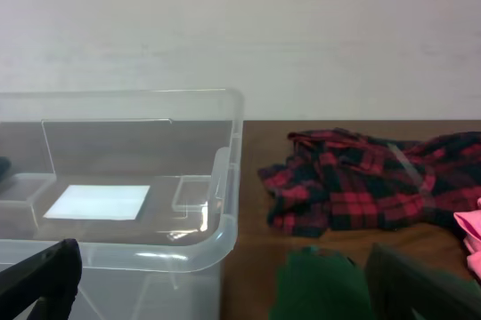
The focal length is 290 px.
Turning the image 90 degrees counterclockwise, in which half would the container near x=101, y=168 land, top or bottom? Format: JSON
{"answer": "bottom"}
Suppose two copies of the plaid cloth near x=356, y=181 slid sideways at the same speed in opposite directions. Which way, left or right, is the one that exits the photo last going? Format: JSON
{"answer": "left"}
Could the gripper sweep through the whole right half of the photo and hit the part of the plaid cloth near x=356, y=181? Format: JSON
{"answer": "yes"}
